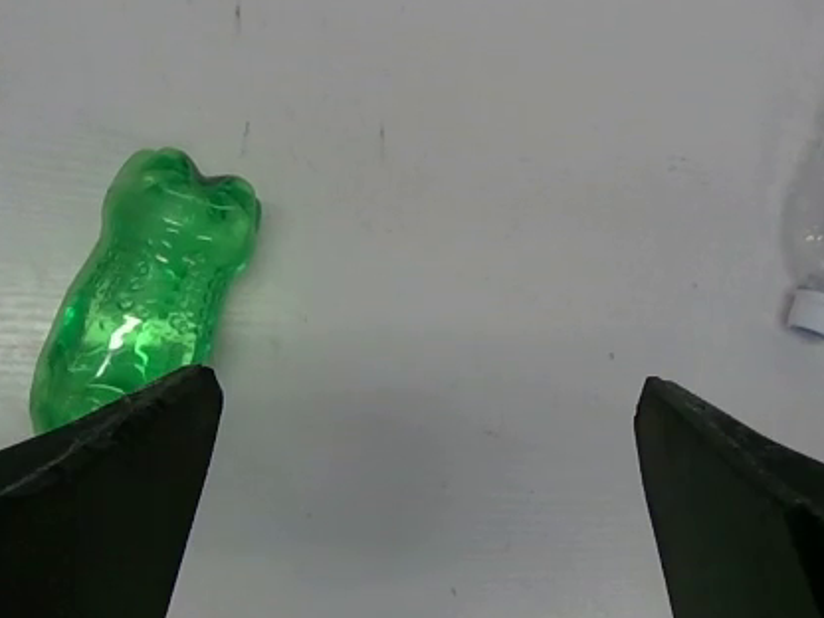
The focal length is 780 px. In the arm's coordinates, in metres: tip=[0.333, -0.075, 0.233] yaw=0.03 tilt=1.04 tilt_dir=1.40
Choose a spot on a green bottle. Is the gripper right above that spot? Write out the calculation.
Green bottle: at (145, 288)
Going straight down, the gripper lands at: (289, 394)
Gap right in the picture ≈ -0.060 m
Gap up in the picture ≈ 0.039 m
Picture right, in the arm's axes = (cos(yaw), sin(yaw)) = (cos(0.03), sin(0.03)) = (1.000, 0.030)
Picture up, in the arm's axes = (-sin(yaw), cos(yaw)) = (-0.030, 1.000)
Move = gap right × picture right + gap up × picture up = -0.060 × (1.000, 0.030) + 0.039 × (-0.030, 1.000) = (-0.061, 0.037) m
New position = tip + move = (0.333, -0.075) + (-0.061, 0.037) = (0.272, -0.038) m
Length of the move = √((-0.061)² + 0.037²) = 0.071 m
Lined up (within 0.02 m)? 0.071 ≥ 0.02, so no
